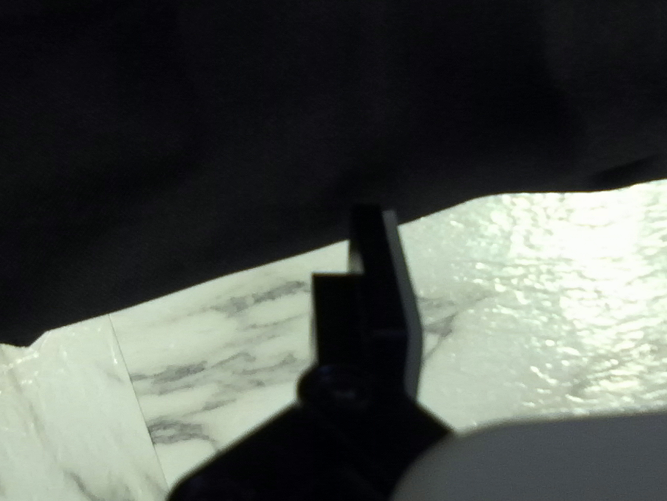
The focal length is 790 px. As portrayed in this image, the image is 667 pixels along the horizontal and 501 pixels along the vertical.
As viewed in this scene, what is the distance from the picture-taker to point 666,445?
77mm

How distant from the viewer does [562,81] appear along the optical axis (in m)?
0.20

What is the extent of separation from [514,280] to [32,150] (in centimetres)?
14.4

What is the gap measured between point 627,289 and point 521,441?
0.632 feet

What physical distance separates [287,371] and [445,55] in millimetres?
109

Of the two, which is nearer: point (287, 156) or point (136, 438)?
point (287, 156)

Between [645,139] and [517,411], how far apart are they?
0.335 ft

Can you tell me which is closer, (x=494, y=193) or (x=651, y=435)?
(x=651, y=435)

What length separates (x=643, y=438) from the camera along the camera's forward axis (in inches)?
3.06

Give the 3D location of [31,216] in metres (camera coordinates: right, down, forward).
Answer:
(-0.074, -0.008, 0.190)

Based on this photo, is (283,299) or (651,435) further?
(283,299)

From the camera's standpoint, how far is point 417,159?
204 millimetres

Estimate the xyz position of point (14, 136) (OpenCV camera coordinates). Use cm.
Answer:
(-7.5, -2.7, 18.3)

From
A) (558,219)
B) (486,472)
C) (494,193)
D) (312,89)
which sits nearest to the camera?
(486,472)

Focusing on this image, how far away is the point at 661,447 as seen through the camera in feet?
0.25

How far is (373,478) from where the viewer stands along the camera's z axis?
91mm

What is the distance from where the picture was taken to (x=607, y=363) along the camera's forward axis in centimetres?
26.7

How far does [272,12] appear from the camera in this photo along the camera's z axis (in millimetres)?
182

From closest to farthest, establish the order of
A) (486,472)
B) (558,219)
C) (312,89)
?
(486,472) < (312,89) < (558,219)

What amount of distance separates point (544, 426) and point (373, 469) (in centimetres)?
2.2

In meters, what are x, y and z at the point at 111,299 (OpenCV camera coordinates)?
(-0.057, 0.012, 0.200)

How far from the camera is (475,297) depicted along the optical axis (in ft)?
0.81

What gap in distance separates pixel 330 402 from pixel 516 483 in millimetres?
33
